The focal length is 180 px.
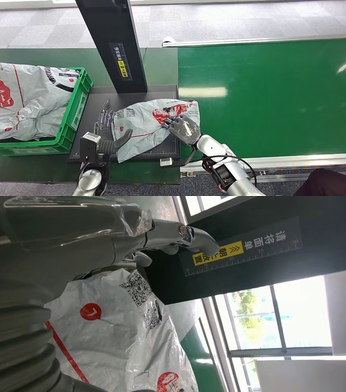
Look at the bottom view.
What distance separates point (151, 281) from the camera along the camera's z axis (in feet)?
1.341
